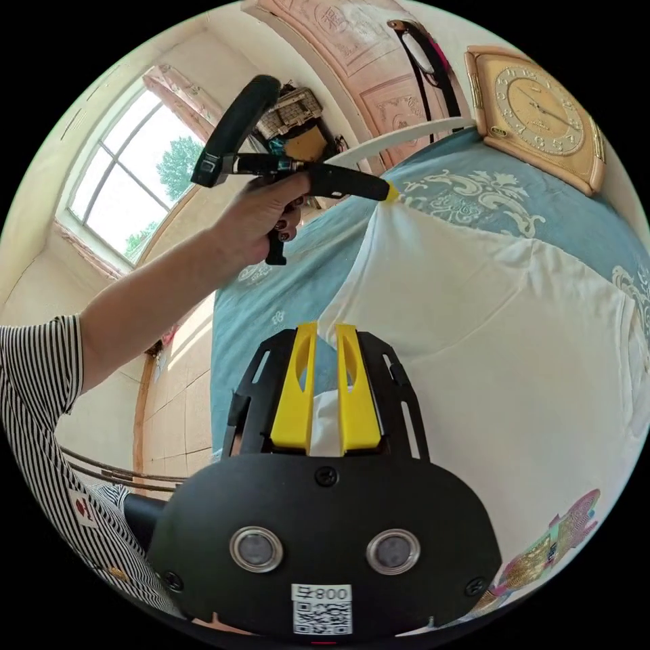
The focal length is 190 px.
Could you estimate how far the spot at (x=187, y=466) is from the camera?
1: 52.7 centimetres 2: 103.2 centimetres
2
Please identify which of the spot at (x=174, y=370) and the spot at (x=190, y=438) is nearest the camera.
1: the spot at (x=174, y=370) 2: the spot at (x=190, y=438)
2
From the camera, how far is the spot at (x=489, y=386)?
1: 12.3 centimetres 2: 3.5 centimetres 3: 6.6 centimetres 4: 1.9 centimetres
1
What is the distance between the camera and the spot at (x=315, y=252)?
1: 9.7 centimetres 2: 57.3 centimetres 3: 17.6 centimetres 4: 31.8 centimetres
4
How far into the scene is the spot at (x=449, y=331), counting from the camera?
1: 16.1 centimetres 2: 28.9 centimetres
1
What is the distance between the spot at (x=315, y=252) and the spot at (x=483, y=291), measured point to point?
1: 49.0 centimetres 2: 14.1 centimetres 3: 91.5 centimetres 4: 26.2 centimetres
4
